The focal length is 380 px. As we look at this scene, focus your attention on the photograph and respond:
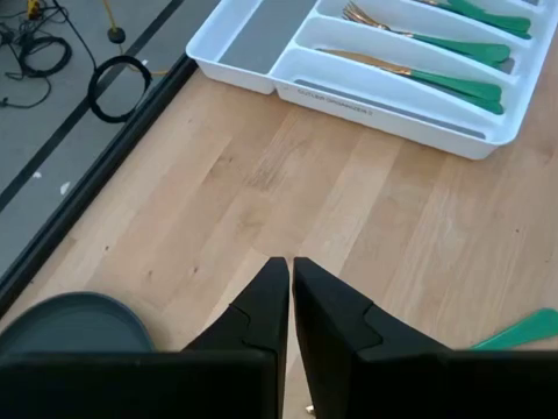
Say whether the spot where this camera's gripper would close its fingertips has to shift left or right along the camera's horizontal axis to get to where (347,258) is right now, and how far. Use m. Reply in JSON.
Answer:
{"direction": "right", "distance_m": 0.064}

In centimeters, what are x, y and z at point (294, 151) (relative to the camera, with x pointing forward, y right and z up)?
(44.5, 1.8, 6.7)

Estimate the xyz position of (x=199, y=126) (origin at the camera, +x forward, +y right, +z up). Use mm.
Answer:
(478, -103, 107)

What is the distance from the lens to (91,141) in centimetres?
161.5

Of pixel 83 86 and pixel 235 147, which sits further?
pixel 83 86

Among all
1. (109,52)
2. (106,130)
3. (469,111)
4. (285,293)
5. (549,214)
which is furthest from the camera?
(109,52)

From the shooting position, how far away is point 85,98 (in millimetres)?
1738

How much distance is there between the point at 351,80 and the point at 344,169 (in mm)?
113

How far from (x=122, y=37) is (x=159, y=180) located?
1182 millimetres

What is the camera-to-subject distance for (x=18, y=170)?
62.60 inches

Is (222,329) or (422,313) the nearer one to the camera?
(222,329)

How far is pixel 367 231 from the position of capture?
1.285ft

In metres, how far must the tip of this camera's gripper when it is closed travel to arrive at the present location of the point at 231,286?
0.282

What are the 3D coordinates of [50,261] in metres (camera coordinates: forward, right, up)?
(0.417, -0.265, -0.060)

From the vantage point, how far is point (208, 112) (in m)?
0.486

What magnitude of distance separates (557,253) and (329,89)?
0.960 ft

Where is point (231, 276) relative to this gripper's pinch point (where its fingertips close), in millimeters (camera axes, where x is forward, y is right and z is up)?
(276, -52, -49)

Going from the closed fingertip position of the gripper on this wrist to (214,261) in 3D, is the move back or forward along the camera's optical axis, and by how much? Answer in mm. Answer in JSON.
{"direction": "forward", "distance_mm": 285}

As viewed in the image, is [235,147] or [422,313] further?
[235,147]

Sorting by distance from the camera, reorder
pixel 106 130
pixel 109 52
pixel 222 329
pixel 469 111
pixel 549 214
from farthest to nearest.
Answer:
pixel 109 52 → pixel 106 130 → pixel 469 111 → pixel 549 214 → pixel 222 329

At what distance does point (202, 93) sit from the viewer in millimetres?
502

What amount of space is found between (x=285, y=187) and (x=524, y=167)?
24.9 centimetres

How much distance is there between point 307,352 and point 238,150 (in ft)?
1.256

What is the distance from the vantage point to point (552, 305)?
0.343 meters

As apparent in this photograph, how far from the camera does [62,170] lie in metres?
1.562

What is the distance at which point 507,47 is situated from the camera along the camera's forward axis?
0.463 metres

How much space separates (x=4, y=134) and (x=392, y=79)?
1925 millimetres
